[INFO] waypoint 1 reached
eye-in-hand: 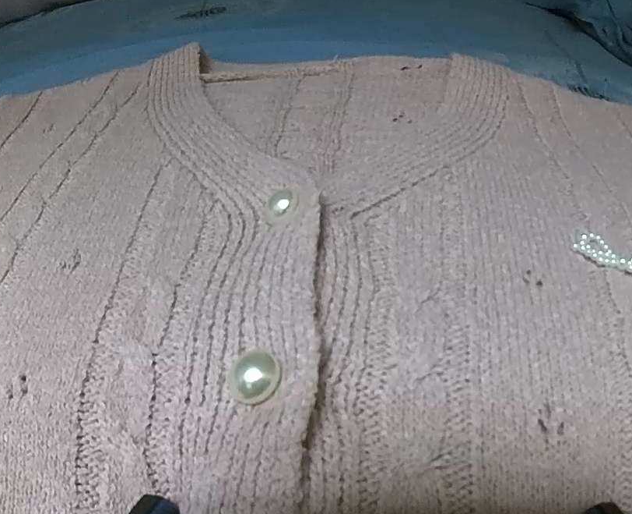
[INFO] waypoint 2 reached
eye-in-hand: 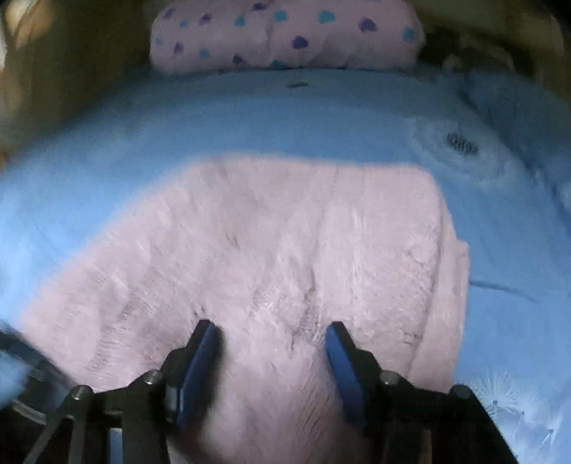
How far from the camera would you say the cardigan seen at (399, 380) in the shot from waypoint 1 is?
11.6 centimetres
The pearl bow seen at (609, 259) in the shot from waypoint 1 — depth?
14.9 centimetres
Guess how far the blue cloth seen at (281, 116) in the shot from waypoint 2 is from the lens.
38.8 centimetres
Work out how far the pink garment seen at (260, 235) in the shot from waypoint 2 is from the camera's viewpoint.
17.2 centimetres
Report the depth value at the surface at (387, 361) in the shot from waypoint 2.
10.7 centimetres
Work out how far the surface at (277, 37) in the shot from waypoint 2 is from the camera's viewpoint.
57.8 centimetres
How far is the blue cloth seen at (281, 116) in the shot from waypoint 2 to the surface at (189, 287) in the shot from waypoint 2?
33.1 centimetres
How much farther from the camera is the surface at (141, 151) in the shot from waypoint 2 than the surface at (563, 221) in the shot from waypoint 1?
20.6 centimetres
